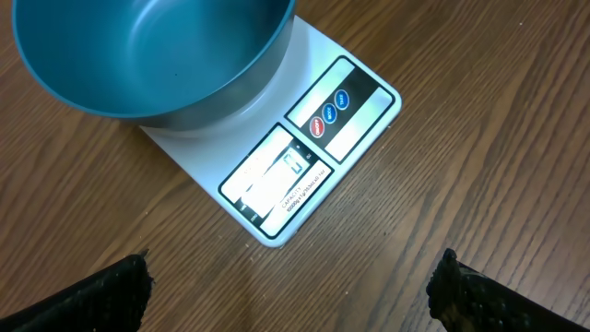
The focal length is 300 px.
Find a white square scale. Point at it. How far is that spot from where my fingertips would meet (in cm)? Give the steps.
Where the fingertips would meet: pixel (293, 272), depth: about 9.5 cm
White square scale: pixel (269, 160), depth: about 22.1 cm
Ahead = object depth - fingertip depth = 22.1 - 9.5 = 12.6 cm
Right of the fingertips: about -1.9 cm
Down from the fingertips: about -3.9 cm
Straight-line distance = sqrt(ahead^2 + right^2 + down^2) = sqrt(12.6^2 + (-1.9)^2 + (-3.9)^2) = 13.3 cm
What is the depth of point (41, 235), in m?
0.245
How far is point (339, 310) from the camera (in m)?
0.210
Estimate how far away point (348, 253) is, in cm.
21.9
